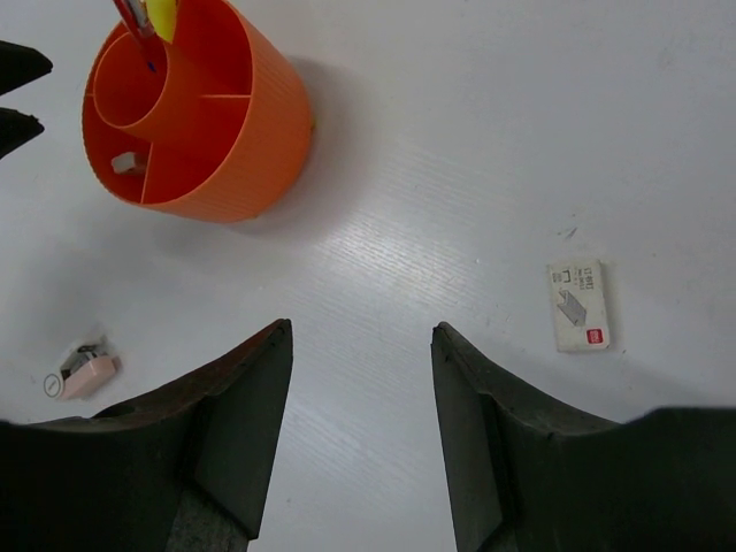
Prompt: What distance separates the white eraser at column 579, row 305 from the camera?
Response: Approximately 0.271 meters

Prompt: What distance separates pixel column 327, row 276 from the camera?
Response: Approximately 0.348 meters

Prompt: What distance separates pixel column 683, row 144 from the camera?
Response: Approximately 0.271 meters

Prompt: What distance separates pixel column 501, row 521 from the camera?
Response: Approximately 0.066 meters

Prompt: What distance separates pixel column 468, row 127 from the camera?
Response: Approximately 0.318 meters

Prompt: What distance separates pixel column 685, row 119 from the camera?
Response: Approximately 0.271 meters

